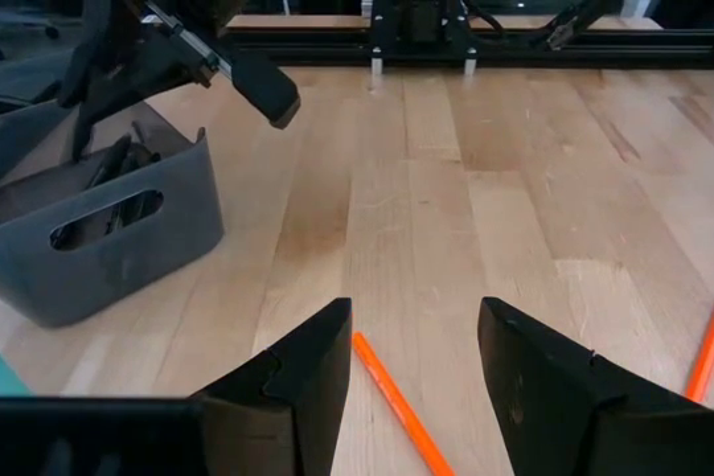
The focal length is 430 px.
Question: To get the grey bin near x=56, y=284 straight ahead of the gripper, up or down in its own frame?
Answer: down

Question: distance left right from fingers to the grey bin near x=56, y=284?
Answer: 18.6 cm left

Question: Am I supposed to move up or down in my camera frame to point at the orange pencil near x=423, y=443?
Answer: down

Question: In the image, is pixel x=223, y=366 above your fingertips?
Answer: no

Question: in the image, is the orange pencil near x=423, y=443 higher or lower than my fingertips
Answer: lower

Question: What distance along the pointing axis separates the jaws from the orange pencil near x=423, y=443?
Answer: 6.1 cm

